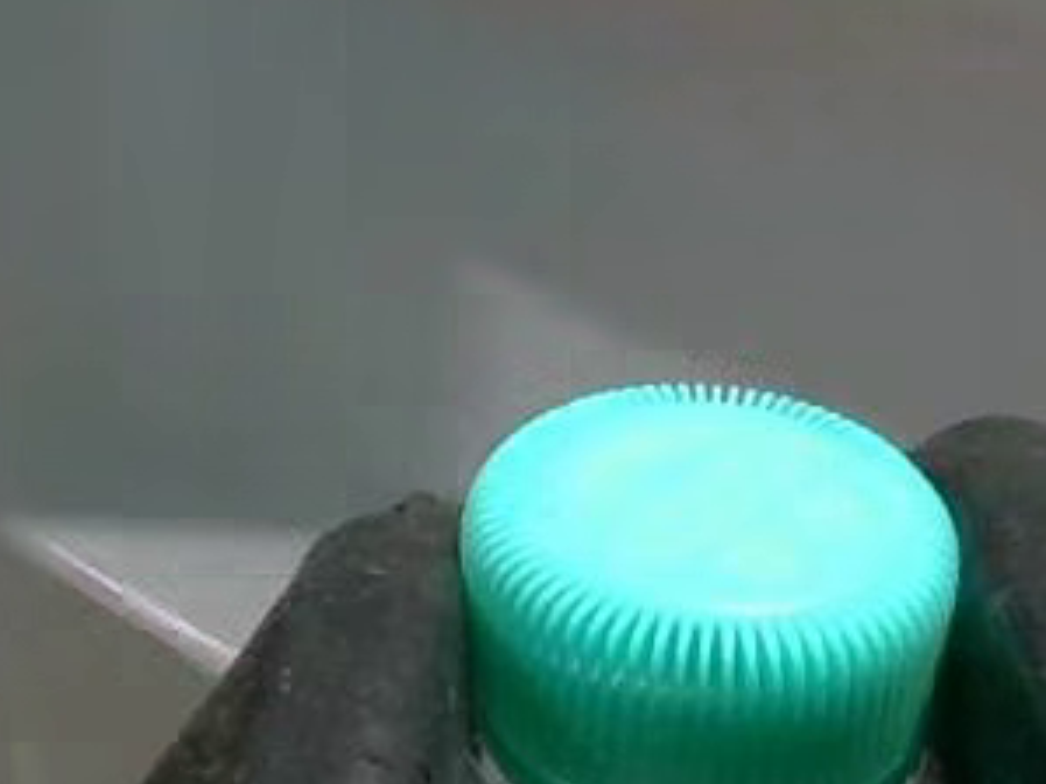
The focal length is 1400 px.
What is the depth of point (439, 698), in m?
0.074
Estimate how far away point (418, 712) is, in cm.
7.2
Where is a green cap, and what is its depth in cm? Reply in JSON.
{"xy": [704, 568], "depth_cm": 7.8}
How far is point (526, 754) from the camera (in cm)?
8.2
